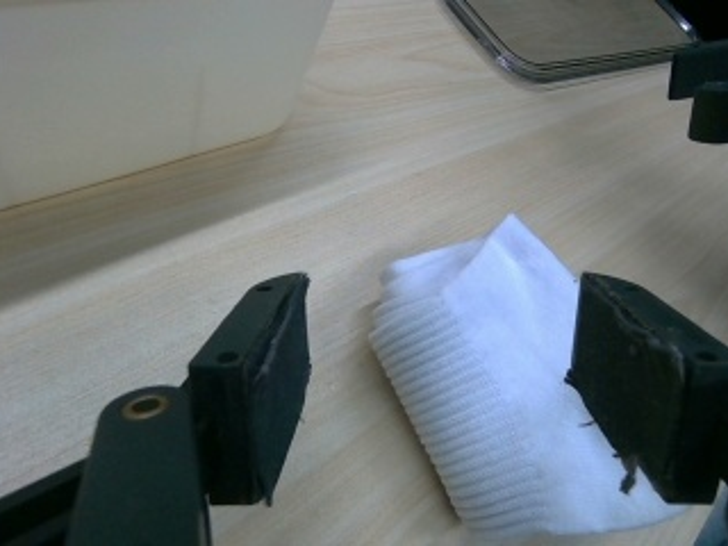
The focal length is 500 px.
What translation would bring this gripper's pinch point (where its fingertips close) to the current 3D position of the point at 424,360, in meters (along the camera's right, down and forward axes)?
(0.000, 0.019, 0.039)

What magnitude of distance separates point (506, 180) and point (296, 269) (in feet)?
0.417

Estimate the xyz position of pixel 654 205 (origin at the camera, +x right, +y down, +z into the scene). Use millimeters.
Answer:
(177, -41, 288)

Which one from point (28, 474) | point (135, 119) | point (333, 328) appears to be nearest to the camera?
point (28, 474)

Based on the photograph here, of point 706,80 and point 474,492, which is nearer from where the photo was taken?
point 474,492

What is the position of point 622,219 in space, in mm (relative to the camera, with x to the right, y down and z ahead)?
(147, -31, 270)

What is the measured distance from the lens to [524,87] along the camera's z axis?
0.300 meters

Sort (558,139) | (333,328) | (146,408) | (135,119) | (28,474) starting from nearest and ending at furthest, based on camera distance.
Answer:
(146,408) → (28,474) → (135,119) → (333,328) → (558,139)

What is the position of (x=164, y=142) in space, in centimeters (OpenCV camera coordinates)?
(-6.6, -4.4, 17.0)

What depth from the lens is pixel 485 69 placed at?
0.968 ft

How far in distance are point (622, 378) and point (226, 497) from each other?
0.212ft

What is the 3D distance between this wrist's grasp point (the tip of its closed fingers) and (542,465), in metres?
0.058

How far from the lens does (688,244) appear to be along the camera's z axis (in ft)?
0.918

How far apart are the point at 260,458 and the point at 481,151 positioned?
22.1 centimetres

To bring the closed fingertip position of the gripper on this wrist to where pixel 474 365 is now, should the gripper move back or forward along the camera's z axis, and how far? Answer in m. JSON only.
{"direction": "forward", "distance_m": 0.033}

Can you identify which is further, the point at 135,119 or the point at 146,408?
the point at 135,119

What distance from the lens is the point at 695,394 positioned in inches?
2.57

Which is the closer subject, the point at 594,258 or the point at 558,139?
the point at 594,258

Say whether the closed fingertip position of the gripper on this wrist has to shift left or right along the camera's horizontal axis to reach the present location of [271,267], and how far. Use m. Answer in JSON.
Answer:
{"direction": "left", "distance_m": 0.051}

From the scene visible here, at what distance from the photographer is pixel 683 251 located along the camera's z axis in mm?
275

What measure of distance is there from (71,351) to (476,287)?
119mm

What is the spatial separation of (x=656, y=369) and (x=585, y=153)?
0.252 metres

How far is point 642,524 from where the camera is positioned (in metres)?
0.129

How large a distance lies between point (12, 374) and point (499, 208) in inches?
7.76

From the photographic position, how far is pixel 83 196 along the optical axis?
0.554 ft

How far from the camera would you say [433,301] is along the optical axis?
15.1 centimetres

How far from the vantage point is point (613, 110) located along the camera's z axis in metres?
0.327
